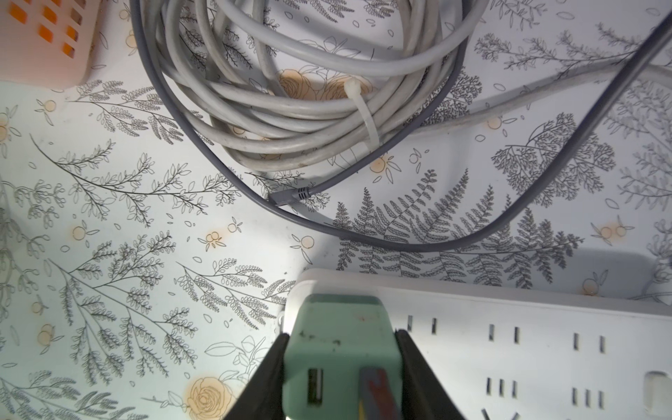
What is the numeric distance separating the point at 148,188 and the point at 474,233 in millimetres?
223

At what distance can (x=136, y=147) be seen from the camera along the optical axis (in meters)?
0.166

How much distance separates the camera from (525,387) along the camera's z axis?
11.7 centimetres

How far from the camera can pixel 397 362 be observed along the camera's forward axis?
0.236ft

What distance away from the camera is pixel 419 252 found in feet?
0.494

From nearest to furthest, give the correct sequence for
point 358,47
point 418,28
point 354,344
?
point 354,344
point 418,28
point 358,47

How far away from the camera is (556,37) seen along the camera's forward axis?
6.25 inches

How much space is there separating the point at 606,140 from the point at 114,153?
33.5cm

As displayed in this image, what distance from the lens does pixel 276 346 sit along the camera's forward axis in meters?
0.083

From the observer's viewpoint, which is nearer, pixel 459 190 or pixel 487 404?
pixel 487 404

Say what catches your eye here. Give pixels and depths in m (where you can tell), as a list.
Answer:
- mint-green charger [342,308]
- loose grey connector [291,196]: 0.157 m
- white power strip [527,328]: 0.118 m

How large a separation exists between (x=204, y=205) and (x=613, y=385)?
0.249m

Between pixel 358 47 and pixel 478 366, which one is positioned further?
pixel 358 47

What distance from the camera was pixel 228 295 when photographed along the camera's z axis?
0.521 ft

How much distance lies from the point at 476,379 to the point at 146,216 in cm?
22.2

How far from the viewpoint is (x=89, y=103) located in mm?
169

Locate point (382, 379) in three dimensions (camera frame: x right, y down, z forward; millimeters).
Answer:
(12, 45, 68)

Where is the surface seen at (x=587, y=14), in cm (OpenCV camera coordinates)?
(16.8, -12.5, 15.9)
